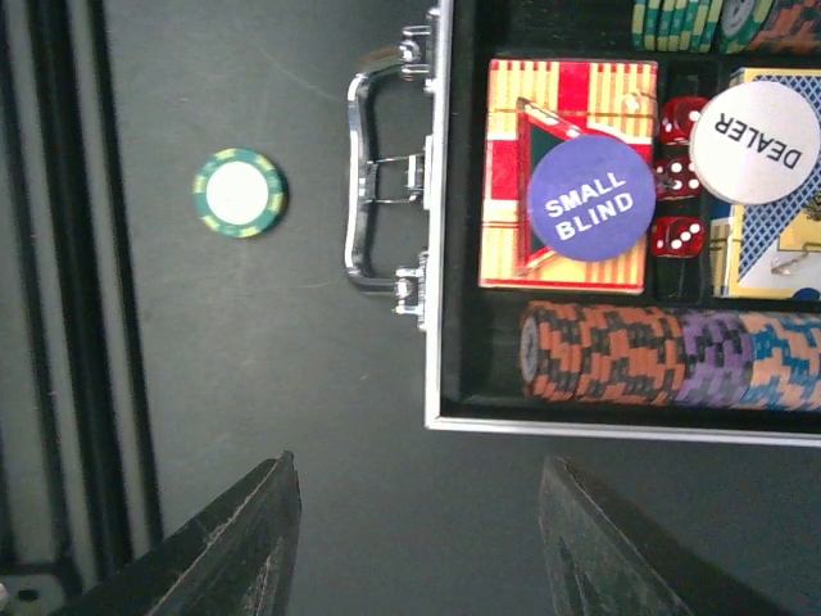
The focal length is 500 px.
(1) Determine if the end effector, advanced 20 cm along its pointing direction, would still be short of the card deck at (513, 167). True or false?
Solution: False
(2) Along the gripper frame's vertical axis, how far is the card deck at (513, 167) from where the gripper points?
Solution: It's 3.5 cm up.
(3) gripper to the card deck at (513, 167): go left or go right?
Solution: Right, as far as I can tell.
